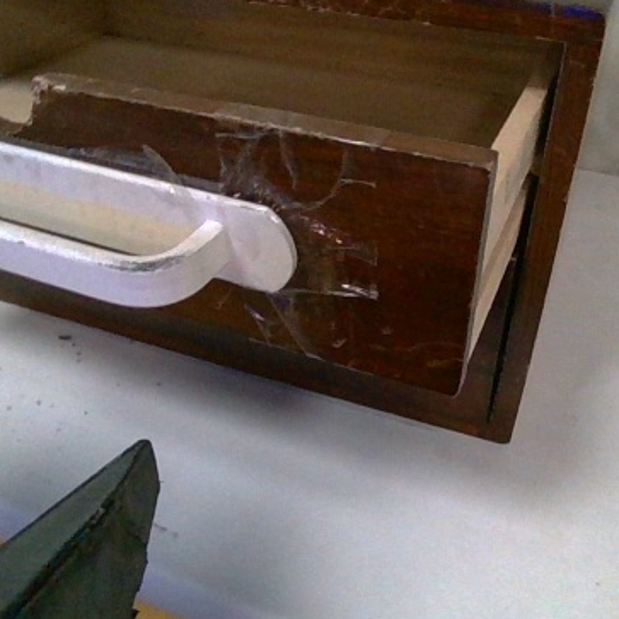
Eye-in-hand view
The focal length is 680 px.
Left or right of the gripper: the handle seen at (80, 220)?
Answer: From what I can see, left.
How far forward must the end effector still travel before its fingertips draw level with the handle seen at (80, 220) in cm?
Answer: Looks like 12.6 cm.
